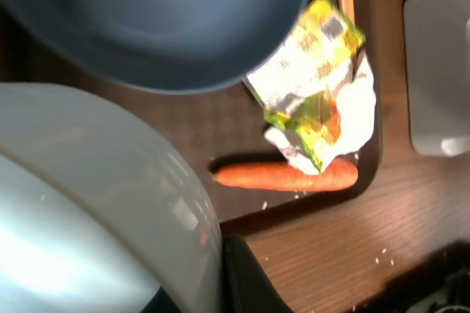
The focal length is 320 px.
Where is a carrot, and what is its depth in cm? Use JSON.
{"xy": [272, 175], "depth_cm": 24.9}
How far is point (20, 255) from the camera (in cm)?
12.0
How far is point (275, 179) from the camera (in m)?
0.250
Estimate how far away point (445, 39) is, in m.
0.309
